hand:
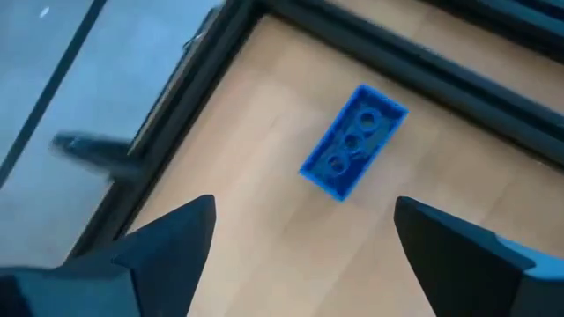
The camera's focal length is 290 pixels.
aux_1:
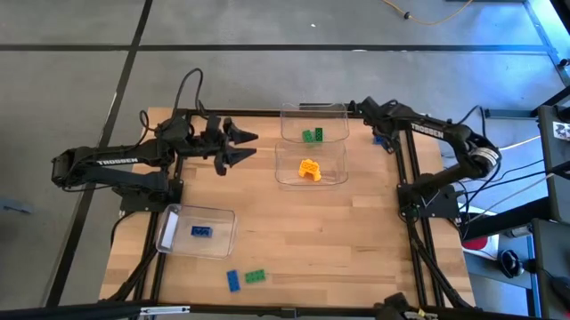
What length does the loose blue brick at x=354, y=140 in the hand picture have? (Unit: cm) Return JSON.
{"value_cm": 6.5}
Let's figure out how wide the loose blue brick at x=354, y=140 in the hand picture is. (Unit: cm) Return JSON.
{"value_cm": 3.1}
